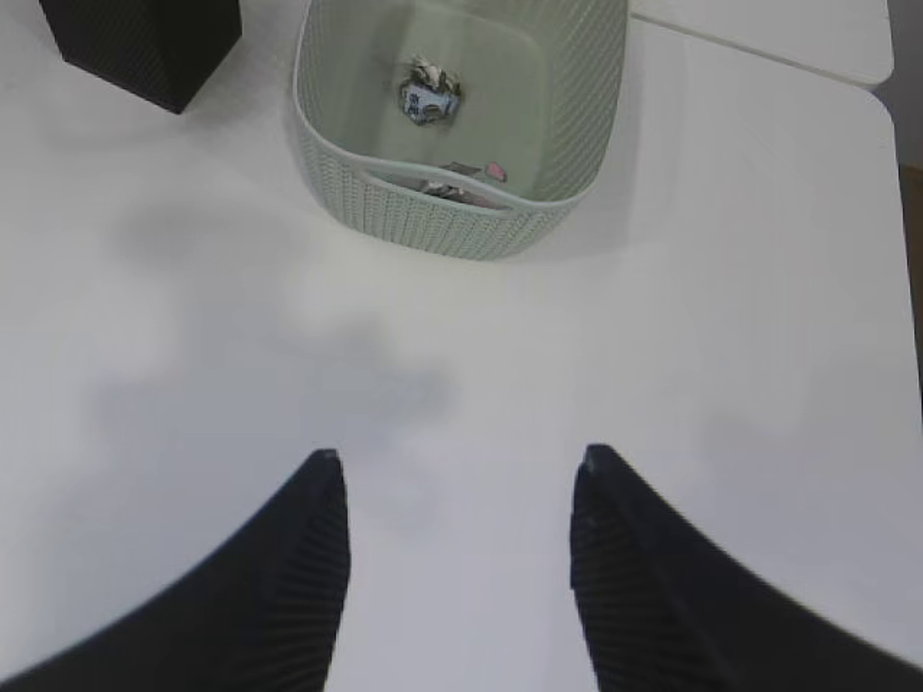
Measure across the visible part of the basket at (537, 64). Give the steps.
Actual span ~ 14.9 cm
Edge pixels: (300, 129), (610, 129)
Span in the image = 610 - 300 = 310 px
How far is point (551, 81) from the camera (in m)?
0.452
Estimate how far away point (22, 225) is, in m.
0.359
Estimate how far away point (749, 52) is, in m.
0.509
